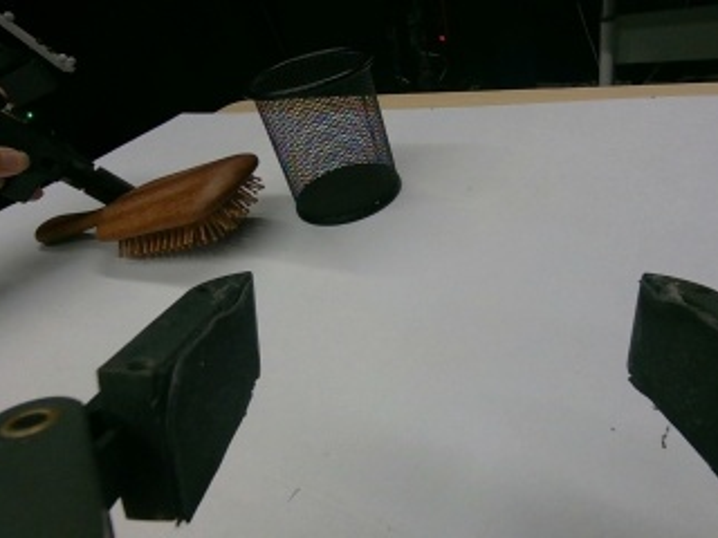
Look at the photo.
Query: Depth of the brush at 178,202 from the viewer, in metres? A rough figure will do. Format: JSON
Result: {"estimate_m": 0.34}
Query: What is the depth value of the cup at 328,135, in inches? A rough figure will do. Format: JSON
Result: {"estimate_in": 12}
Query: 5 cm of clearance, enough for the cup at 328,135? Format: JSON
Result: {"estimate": false}
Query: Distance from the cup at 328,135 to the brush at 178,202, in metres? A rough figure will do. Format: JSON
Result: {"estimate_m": 0.12}
